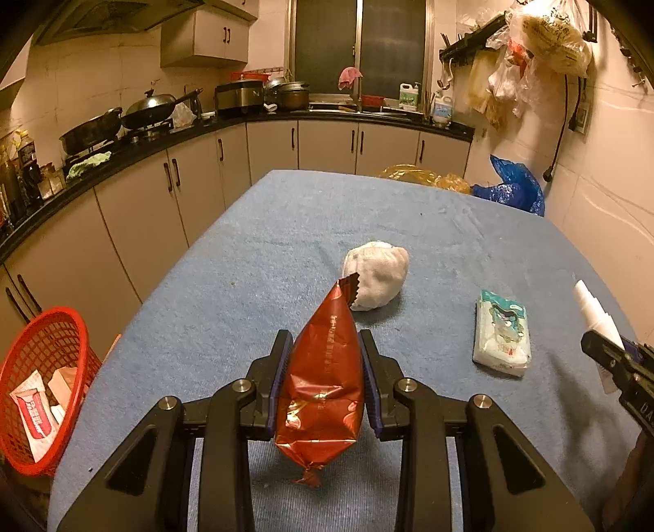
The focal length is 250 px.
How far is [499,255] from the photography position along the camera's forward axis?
11.18 inches

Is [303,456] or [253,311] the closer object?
[303,456]

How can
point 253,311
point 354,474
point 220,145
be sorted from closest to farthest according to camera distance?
point 354,474, point 253,311, point 220,145

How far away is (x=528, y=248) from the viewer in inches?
12.17

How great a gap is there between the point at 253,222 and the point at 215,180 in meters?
1.11

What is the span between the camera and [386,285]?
0.18 meters

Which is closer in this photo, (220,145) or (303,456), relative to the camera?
(303,456)

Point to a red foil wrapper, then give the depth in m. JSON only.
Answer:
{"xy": [323, 381], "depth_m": 0.076}

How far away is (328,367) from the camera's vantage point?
0.256ft

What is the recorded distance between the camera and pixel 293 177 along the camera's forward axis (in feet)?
1.48

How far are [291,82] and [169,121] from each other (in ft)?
3.13

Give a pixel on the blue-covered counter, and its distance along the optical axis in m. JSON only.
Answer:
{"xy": [245, 262], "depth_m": 0.247}

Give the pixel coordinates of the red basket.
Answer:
(37, 368)

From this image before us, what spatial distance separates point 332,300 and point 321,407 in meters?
0.04

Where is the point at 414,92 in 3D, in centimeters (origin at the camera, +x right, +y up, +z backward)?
(68.5, 136.4, -146.3)

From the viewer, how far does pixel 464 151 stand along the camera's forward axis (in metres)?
1.23

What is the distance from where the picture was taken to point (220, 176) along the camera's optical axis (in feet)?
4.08

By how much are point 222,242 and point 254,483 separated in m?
0.24

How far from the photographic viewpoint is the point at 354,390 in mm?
78

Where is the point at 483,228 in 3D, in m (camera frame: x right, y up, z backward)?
(0.256, 0.069, -0.341)
